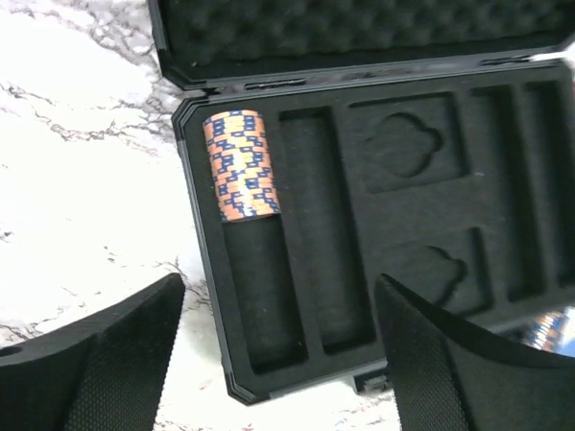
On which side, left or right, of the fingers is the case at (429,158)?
Right

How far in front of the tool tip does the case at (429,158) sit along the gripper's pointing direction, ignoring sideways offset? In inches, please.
Around 6.3 inches

